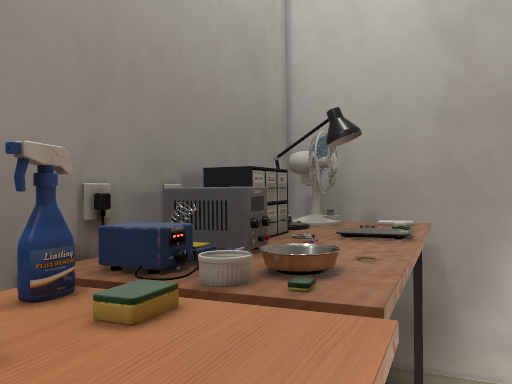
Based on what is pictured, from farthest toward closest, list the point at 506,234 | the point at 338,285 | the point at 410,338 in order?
the point at 410,338 → the point at 506,234 → the point at 338,285

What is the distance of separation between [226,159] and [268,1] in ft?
2.830

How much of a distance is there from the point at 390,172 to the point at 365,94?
383mm

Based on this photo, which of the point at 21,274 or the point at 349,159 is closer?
the point at 21,274

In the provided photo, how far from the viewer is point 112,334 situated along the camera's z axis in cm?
47.0

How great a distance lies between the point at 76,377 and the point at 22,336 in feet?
0.476

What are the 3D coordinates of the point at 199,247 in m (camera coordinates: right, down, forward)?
(-0.120, 0.118, 0.930)

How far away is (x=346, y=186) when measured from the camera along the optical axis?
2086 millimetres

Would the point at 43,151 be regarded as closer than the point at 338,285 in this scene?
Yes

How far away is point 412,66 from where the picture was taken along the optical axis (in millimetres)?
1958

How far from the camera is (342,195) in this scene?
209.4 cm

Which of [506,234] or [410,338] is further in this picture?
[410,338]

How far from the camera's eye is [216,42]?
1558 mm

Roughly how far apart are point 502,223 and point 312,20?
4.162 feet

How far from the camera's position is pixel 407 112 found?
1.969 m

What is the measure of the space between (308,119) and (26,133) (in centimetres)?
150.0

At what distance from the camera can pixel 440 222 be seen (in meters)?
1.918

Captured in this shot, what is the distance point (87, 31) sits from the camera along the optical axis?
3.299ft

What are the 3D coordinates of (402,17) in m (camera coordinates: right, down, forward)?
(0.660, -0.787, 1.973)

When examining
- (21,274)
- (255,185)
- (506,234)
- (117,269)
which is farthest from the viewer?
(506,234)

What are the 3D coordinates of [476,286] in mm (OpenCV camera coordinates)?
(939, 402, 1863)

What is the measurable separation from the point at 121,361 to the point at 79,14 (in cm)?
85.3

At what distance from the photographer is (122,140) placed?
110.9 cm
